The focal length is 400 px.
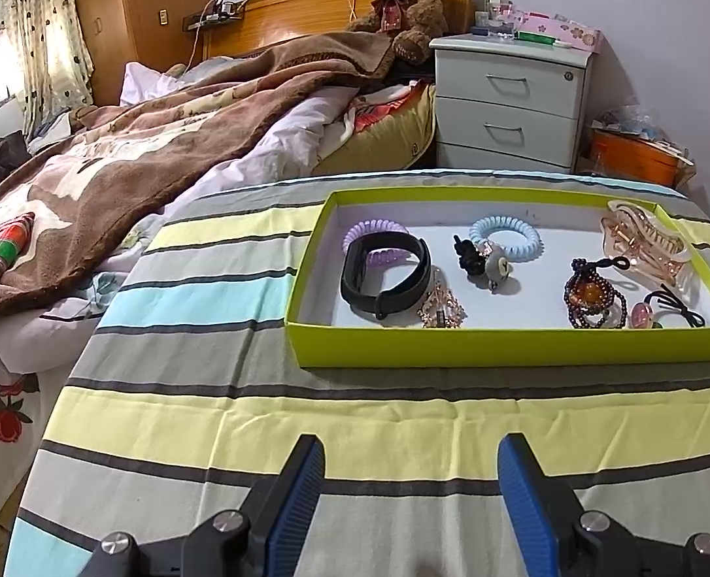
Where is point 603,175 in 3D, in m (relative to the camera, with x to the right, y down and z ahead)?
(0.711, -0.358, 0.987)

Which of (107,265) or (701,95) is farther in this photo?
(701,95)

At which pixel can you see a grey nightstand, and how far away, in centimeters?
(510, 99), 89.9 centimeters

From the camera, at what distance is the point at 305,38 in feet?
3.48

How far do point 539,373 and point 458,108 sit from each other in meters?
0.98

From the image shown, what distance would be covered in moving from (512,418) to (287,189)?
0.31m

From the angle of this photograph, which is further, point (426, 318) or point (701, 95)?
point (701, 95)

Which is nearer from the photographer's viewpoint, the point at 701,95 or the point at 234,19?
the point at 701,95

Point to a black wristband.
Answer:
[386, 282]

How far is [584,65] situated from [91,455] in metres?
1.08

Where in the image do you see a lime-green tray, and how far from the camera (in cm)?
(501, 351), 19.5 cm

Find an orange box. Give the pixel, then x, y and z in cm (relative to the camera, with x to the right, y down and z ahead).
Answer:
(638, 155), at (82.9, -43.9, 94.8)

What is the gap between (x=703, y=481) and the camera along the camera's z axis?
0.420 feet

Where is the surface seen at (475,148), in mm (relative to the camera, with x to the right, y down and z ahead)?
(322, -400, 1040)

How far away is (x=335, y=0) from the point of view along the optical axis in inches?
53.90

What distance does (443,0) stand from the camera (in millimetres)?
1113

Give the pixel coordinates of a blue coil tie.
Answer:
[507,238]

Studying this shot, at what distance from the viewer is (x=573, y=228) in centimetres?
29.8

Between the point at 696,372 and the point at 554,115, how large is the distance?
88.8 cm

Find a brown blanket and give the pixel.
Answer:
(56, 204)

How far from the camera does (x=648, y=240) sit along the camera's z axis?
22.3cm

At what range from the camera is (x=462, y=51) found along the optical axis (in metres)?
0.88

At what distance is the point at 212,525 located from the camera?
0.07 meters
